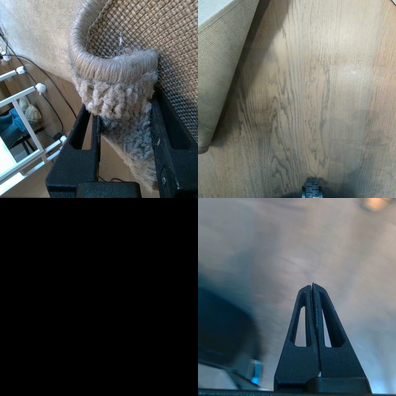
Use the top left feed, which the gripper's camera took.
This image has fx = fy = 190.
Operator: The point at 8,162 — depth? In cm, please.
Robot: It's 111.0 centimetres away.
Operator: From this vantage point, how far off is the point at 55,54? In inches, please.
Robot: Close to 24.5 inches.
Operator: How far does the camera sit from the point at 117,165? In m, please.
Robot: I'd estimate 0.778 metres.
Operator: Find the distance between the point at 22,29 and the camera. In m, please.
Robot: Close to 0.776 metres.
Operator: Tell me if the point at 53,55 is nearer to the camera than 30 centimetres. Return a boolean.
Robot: false
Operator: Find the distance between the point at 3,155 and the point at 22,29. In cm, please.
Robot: Roughly 73.9 centimetres.
